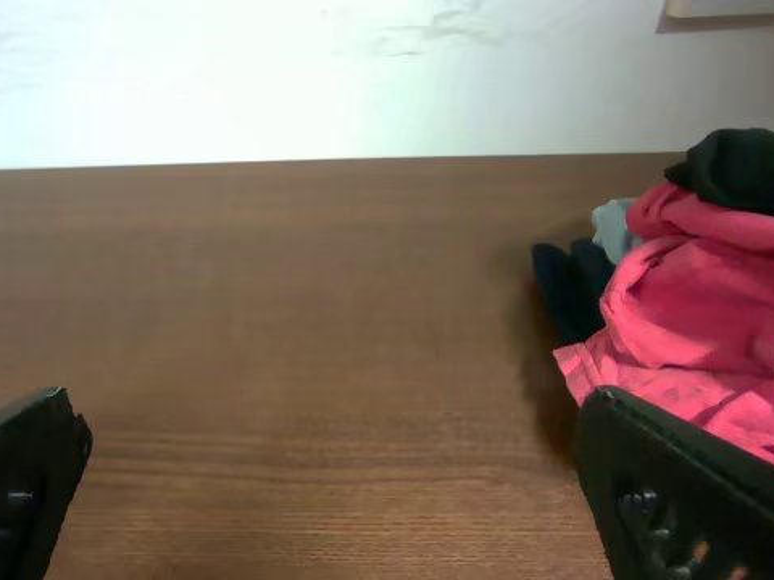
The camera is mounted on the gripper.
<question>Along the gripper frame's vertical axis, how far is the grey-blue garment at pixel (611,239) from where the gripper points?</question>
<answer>down by 4.5 cm</answer>
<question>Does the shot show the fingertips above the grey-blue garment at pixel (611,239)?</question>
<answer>no</answer>
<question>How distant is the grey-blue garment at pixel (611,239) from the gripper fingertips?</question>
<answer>roughly 32.9 cm</answer>
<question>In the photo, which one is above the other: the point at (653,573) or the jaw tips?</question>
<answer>the jaw tips</answer>
